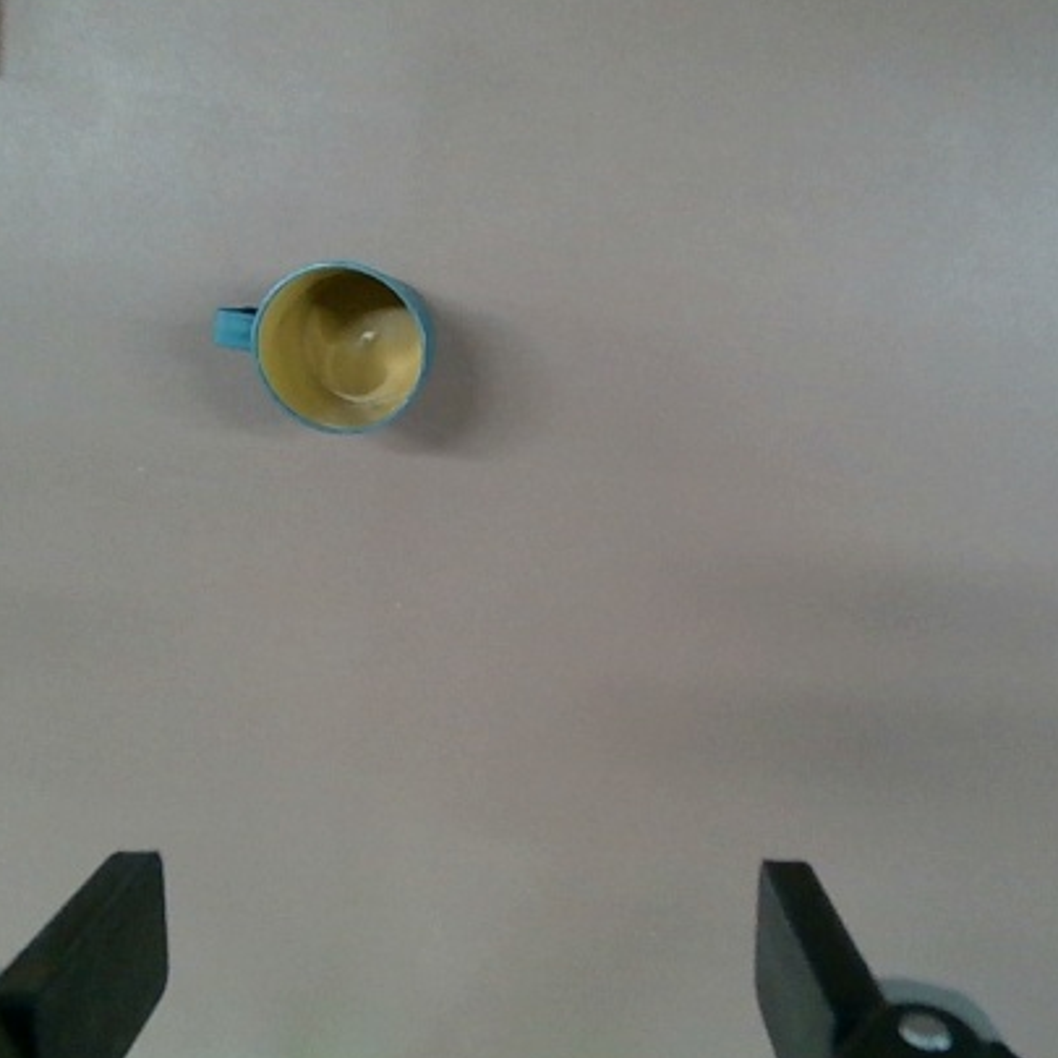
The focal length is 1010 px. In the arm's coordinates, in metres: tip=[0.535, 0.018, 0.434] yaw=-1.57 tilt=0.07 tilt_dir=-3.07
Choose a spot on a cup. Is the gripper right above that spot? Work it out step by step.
Cup: pixel (340, 351)
Spot straight below the gripper: (507, 476)
Gap right in the picture: about -0.093 m
Gap up in the picture: about 0.074 m
Picture right, in the arm's axes = (cos(yaw), sin(yaw)) = (cos(-1.57), sin(-1.57)) = (0.001, -1.000)
Picture up, in the arm's axes = (-sin(yaw), cos(yaw)) = (1.000, 0.001)
Move = gap right * picture right + gap up * picture up = -0.093 * (0.001, -1.000) + 0.074 * (1.000, 0.001) = (0.074, 0.093) m
Target = tip + move = (0.535, 0.018) + (0.074, 0.093) = (0.609, 0.111) m
Distance to move = sqrt(0.074^2 + 0.093^2) = 0.119 m
Lined up (within 0.02 m)? 0.119 >= 0.02, so no
